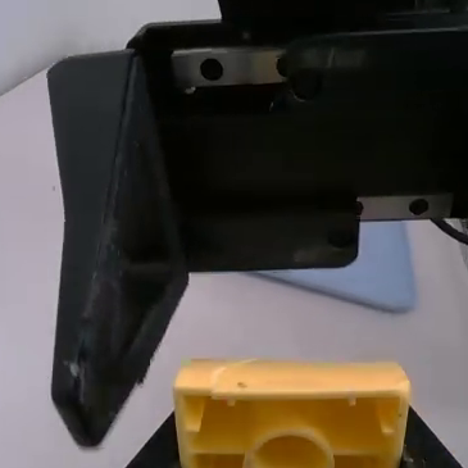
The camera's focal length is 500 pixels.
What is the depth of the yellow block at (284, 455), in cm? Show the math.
Actual size ≈ 3.2 cm
Opposite edges: (180, 455), (401, 455)
Size in the image = 401 − 180 = 221 px
Depth = focal length × actual size / size in the image = 500 × 3.2 / 221 = 7.2 cm
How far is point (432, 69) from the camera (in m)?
0.12
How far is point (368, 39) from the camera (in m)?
0.11
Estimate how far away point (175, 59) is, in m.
0.12
